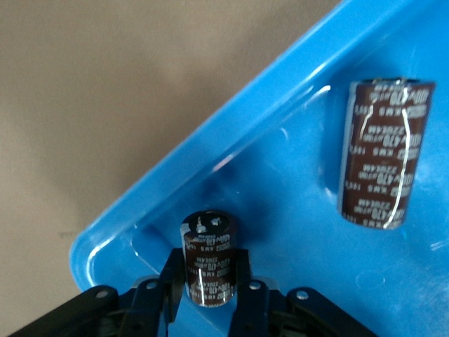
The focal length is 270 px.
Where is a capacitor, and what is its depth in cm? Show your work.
Position in the image: (209, 261)
Edge pixels: (207, 211), (212, 307)
Apparent size = sqrt((212 - 207)^2 + (307 - 211)^2) = 96 px
Real size: about 5.1 cm
Distance = focal length * real size / apparent size = 270 * 5.1 / 96 = 14.3 cm
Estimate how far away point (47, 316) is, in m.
0.096
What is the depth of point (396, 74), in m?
0.118
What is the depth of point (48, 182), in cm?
17.1
